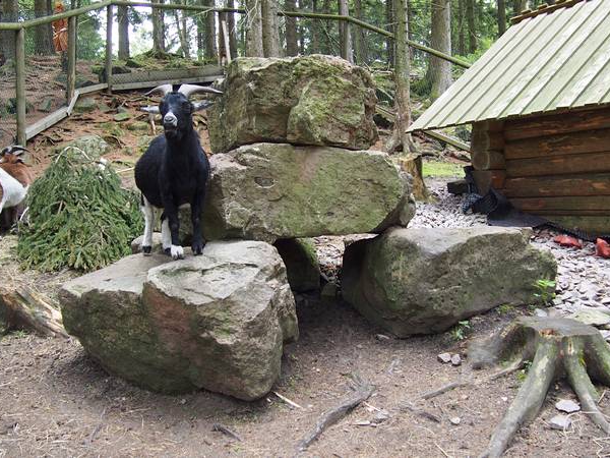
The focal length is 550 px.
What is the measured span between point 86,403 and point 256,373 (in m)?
1.29

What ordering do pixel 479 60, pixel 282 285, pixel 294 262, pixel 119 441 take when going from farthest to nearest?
pixel 479 60 → pixel 294 262 → pixel 282 285 → pixel 119 441

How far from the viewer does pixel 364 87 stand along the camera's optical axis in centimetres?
509

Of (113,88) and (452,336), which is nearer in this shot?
(452,336)

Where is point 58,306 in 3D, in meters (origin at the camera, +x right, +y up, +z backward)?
(-2.41, -0.76, -5.46)

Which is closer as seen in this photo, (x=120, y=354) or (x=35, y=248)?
(x=120, y=354)

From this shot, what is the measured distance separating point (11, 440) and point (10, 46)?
9.76m

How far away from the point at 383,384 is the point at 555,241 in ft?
12.7

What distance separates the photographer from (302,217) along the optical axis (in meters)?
4.83

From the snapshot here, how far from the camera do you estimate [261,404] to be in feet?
12.9

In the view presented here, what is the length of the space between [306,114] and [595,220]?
4600 mm

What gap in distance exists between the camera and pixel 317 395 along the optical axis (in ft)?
13.6

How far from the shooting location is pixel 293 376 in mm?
4394

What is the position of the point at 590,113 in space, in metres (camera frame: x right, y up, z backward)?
(3.77, 1.52, -7.09)

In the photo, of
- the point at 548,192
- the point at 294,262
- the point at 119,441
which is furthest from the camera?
the point at 548,192

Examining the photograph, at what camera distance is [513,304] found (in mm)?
5056

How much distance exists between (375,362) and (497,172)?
490cm

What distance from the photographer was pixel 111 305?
3986 millimetres

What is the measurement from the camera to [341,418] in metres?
3.76

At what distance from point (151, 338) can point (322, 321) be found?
205 centimetres

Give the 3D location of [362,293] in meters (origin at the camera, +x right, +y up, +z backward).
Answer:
(0.58, -0.65, -5.53)

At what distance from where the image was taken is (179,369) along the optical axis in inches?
156

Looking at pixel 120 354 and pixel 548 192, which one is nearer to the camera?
pixel 120 354
